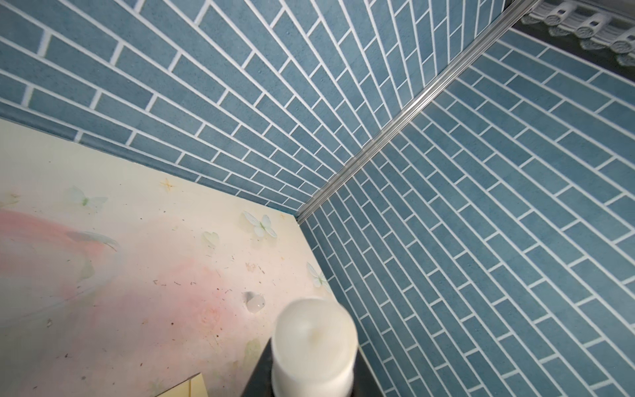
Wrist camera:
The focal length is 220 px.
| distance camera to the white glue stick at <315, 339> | 5.9 cm. |
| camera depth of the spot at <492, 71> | 61.8 cm. |
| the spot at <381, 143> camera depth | 74.7 cm. |
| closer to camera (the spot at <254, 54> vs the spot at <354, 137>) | The spot at <254, 54>. |
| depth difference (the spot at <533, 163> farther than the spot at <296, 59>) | 8.9 cm. |
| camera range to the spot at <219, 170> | 56.7 cm. |
